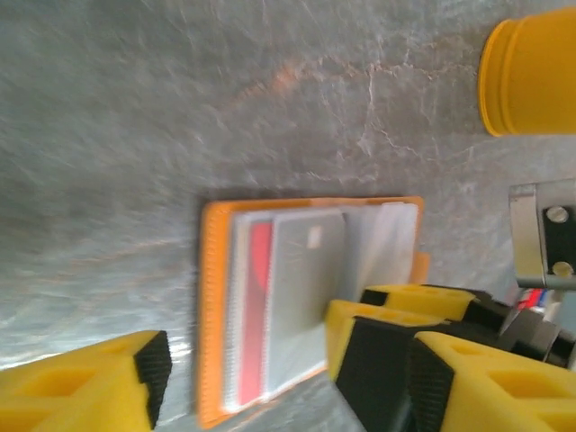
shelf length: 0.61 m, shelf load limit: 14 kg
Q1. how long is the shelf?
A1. the shelf is 0.61 m long.

Q2. For this photo, is the spot at (422, 132) or the spot at (85, 30) closer to the camera?
A2. spot at (85, 30)

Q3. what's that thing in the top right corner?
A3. it's a yellow, rounded object that looks like a cup or container, partly cut off by the edge of the picture.

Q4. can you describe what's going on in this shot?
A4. a gripper with yellow and black parts is reaching over a worn grey surface. below it is an orange-edged tray or box holding a flat grey and white item with a red stripe. a yellow object and a metal bracket-like part show at the right side.

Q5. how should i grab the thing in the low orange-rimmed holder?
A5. grip it gently by its edges

